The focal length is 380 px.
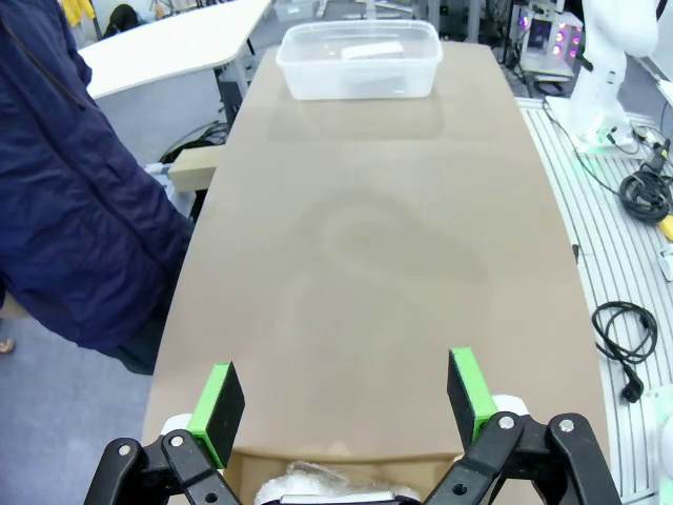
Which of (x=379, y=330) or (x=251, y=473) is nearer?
(x=251, y=473)

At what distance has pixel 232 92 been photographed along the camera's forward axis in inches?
52.25

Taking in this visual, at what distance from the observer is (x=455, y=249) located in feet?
1.739

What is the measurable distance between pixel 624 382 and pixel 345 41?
2.992ft

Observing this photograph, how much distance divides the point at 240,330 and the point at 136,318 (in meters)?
0.282

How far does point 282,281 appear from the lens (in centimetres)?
52.7

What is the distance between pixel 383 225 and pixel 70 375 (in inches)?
68.53

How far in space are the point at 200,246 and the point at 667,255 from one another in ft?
2.972

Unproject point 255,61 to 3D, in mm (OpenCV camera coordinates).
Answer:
(-612, -1432, 2479)

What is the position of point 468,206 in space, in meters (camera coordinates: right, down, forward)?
(0.202, -0.081, 0.570)

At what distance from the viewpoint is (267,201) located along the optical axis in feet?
2.003

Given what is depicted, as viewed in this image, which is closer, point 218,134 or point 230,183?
point 230,183

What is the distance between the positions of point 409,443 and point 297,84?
26.11 inches

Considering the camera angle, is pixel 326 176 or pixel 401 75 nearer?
pixel 326 176

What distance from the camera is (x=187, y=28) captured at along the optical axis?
1.148m

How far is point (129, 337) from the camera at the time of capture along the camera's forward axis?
654 mm

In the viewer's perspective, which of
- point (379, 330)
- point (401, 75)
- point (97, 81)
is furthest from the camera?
point (97, 81)

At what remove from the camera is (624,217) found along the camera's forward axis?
27.22 inches

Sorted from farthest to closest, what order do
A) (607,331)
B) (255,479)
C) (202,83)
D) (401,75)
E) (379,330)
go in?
(202,83)
(401,75)
(607,331)
(379,330)
(255,479)

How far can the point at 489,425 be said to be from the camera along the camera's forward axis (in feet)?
0.299

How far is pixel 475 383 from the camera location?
0.112 m

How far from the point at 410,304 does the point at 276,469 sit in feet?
0.876

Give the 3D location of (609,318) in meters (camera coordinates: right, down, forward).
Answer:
(0.494, 0.109, 0.572)
